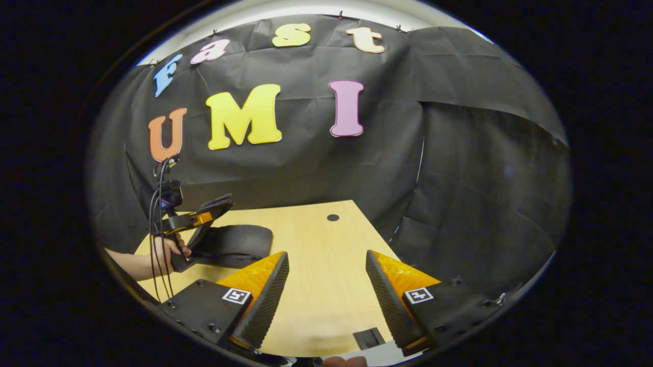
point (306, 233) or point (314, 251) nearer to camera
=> Point (314, 251)
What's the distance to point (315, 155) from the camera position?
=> Approximately 69.6 centimeters
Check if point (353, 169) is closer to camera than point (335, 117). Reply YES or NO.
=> NO
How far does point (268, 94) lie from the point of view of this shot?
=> Approximately 54.0 centimeters
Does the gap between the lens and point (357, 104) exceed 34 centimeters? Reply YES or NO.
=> YES
